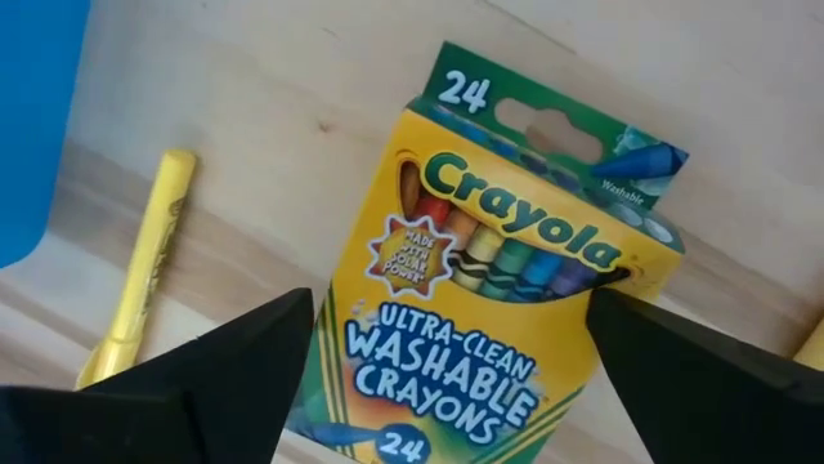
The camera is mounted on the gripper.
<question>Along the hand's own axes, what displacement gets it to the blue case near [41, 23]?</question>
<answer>10.8 cm left, 6.9 cm up, 2.5 cm forward</answer>
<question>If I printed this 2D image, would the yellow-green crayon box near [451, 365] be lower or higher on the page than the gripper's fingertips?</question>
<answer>Lower</answer>
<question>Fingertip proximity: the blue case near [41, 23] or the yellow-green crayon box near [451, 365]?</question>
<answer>The yellow-green crayon box</answer>
